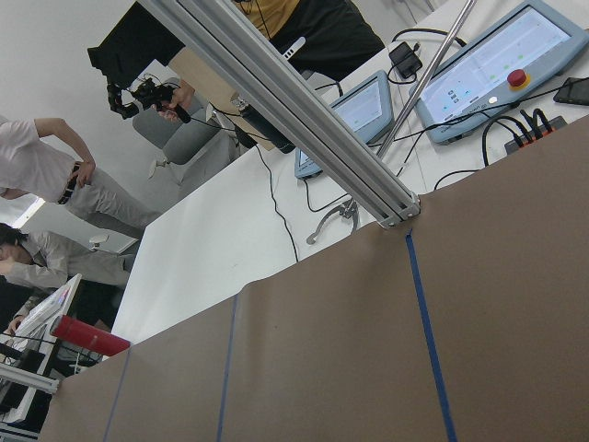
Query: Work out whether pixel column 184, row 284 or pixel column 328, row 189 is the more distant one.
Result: pixel column 184, row 284
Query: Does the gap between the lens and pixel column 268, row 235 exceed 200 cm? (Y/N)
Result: N
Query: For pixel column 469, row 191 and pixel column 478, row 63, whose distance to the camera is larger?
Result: pixel column 478, row 63
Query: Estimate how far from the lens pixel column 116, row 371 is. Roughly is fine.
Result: 107 cm
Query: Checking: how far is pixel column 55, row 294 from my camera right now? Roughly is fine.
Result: 213 cm
